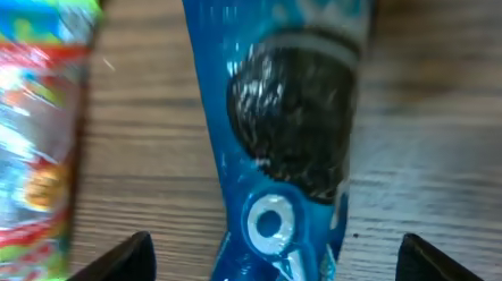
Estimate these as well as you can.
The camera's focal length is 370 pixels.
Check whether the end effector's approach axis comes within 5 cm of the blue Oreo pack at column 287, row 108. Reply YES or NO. YES
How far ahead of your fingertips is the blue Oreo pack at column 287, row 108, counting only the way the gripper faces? 6 mm
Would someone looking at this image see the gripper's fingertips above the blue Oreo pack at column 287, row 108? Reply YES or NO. NO
